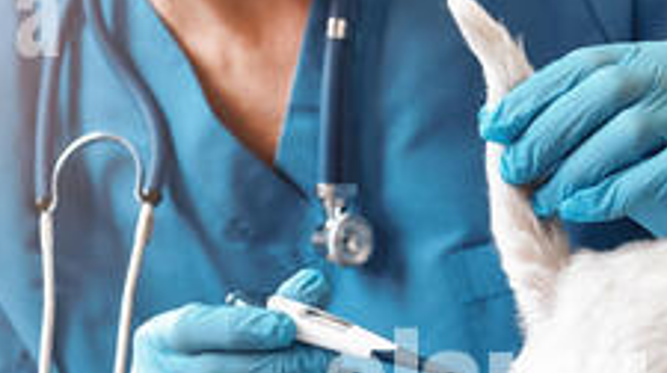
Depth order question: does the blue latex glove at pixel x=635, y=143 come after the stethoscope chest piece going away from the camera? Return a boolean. false
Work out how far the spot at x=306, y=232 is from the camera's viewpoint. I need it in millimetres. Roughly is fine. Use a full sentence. By my estimate, the spot at x=306, y=232 is 1078 millimetres from the camera.
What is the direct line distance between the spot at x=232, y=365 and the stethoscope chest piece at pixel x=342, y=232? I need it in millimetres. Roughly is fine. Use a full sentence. Taking depth into account, the spot at x=232, y=365 and the stethoscope chest piece at pixel x=342, y=232 are 133 millimetres apart.
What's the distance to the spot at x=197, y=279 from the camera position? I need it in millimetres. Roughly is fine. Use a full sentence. The distance from the camera to the spot at x=197, y=279 is 1082 millimetres.
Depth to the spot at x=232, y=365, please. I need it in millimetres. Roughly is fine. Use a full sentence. In this image, the depth of the spot at x=232, y=365 is roughly 935 millimetres.
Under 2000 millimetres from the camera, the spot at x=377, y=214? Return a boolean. true
